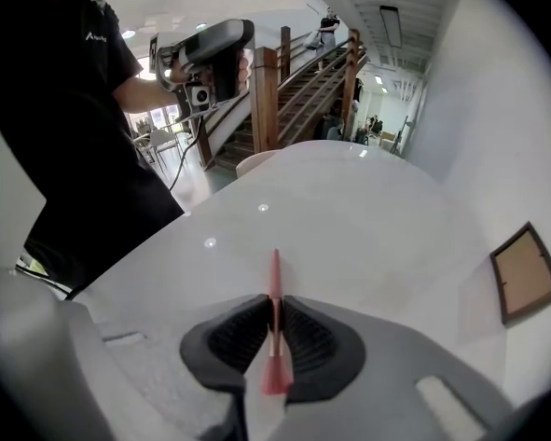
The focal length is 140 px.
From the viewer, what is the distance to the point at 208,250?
163mm

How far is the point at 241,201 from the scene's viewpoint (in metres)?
0.225

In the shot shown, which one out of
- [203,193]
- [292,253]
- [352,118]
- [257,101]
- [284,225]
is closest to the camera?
[292,253]

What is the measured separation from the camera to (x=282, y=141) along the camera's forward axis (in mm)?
1392

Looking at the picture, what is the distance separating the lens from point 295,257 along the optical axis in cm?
15.5

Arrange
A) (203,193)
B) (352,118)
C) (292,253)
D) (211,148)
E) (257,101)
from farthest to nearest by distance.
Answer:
1. (352,118)
2. (211,148)
3. (203,193)
4. (257,101)
5. (292,253)

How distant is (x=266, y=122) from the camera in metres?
1.039

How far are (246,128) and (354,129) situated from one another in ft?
8.657

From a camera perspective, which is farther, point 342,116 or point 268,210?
point 342,116

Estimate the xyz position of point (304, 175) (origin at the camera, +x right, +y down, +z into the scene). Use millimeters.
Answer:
(60, -93, 282)

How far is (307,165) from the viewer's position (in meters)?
0.316

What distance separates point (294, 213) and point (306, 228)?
0.032 metres

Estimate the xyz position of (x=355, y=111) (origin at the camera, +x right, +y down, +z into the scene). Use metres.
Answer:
(1.793, -2.477, 2.460)

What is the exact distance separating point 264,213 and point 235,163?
6.901 feet

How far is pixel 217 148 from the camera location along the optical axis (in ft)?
7.161

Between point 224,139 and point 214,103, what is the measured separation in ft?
8.175

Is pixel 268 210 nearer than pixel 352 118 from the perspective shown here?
Yes

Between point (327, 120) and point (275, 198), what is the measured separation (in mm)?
2433

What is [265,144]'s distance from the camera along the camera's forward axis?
1.177m

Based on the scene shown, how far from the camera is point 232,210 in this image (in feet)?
0.696

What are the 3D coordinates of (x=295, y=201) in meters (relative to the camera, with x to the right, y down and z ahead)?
(0.031, -0.030, 0.223)

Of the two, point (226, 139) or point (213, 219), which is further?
point (226, 139)

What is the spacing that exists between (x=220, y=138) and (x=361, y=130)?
373.9 cm
